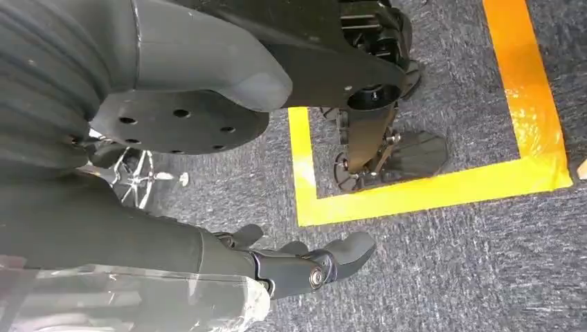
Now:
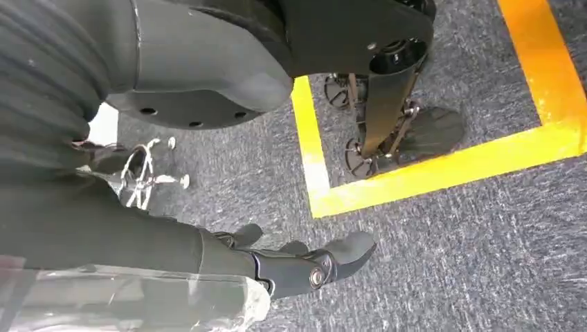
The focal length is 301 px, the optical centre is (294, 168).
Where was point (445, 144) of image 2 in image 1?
[429, 167]
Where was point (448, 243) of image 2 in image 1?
[424, 262]
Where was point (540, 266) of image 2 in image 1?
[507, 293]
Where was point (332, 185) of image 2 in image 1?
[319, 196]
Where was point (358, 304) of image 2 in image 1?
[334, 313]
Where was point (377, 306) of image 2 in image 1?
[352, 316]
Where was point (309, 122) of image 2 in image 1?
[303, 132]
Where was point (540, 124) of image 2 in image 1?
[519, 156]
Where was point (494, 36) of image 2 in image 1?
[484, 67]
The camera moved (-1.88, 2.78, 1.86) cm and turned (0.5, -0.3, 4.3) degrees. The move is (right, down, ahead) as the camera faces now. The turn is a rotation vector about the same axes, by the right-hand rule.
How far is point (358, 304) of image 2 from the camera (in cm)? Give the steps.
Match in image 1: (334, 313)
Lens distortion: small
With the camera's turn undone = (334, 313) rotated by (-0.5, 0.3, -4.3) degrees = (347, 313)
Disparity in x = 347 - 358 = -11 px
Pixels from centre = 347 - 294 = 53 px
Depth = (focal length * move right - pixels from centre * move ahead) / disparity = (301 * (-1.88) - 53 * 1.86) / (-11) = (-565.88 - 98.58) / (-11) = -664.46 / (-11) = 60.4 cm
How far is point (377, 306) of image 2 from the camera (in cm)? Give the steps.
Match in image 1: (352, 316)
Lens distortion: small
With the camera's turn undone = (352, 316) rotated by (-0.5, 0.3, -4.3) degrees = (365, 315)
Disparity in x = 365 - 377 = -12 px
Pixels from centre = 365 - 294 = 71 px
Depth = (focal length * move right - pixels from centre * move ahead) / disparity = (301 * (-1.88) - 71 * 1.86) / (-12) = (-565.88 - 132.06) / (-12) = -697.94 / (-12) = 58.2 cm
